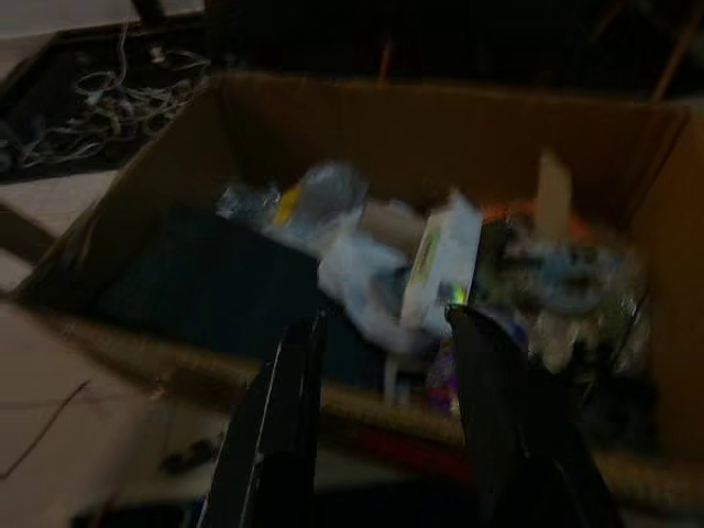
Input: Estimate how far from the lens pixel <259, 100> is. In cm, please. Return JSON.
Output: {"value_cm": 43.9}
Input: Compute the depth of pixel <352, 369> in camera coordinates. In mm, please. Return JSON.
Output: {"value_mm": 348}
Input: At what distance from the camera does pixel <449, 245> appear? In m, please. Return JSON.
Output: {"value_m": 0.369}
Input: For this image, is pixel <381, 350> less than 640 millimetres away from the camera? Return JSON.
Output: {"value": true}
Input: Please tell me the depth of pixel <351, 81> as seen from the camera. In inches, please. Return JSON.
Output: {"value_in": 15.4}
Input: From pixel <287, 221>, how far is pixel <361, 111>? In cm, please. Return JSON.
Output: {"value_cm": 13.3}
